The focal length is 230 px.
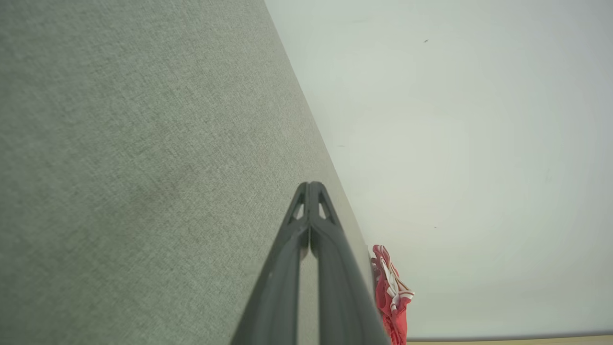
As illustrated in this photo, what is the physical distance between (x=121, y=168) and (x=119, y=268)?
53mm

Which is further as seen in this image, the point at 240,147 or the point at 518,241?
the point at 518,241

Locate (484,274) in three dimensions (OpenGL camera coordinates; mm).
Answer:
(672, -344, -863)

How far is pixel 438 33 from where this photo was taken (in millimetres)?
478

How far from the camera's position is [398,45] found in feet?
1.64

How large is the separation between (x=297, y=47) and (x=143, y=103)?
47.2 cm

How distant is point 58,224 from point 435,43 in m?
0.64

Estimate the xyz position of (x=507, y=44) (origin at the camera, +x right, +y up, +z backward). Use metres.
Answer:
(0.416, 0.294, -0.462)

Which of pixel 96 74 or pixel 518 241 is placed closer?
pixel 96 74

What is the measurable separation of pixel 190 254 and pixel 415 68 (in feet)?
1.91

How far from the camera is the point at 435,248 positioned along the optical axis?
2.725 feet

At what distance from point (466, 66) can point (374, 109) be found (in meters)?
0.22

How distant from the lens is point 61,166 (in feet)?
0.33

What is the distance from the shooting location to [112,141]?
12.1 cm

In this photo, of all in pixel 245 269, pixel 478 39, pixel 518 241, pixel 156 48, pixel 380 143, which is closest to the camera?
pixel 156 48

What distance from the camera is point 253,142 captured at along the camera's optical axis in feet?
0.77

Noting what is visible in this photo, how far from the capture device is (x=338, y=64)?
0.54 m

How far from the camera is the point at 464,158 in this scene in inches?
24.65

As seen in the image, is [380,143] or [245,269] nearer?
[245,269]

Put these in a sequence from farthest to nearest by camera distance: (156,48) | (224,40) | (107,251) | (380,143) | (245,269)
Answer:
(380,143) > (224,40) > (245,269) > (156,48) > (107,251)

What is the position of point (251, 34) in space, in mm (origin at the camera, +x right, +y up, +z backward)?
(-75, 196, -297)

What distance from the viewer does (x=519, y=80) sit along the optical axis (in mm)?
495

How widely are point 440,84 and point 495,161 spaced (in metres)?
0.28
